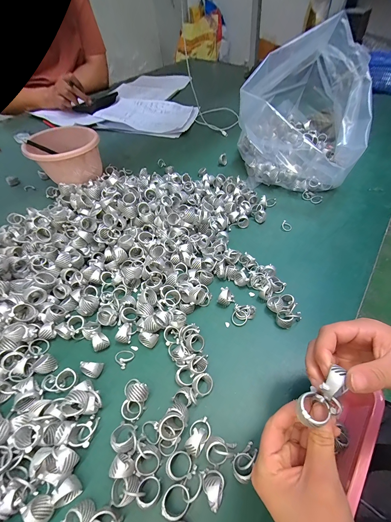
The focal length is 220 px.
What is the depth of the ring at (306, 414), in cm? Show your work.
Edge pixels: (313, 391), (313, 428)
Actual span ≈ 2.6 cm
Span in pixels = 428 − 391 = 37 px
Depth = focal length × actual span / span in pixels = 220 × 2.6 / 37 = 15.5 cm
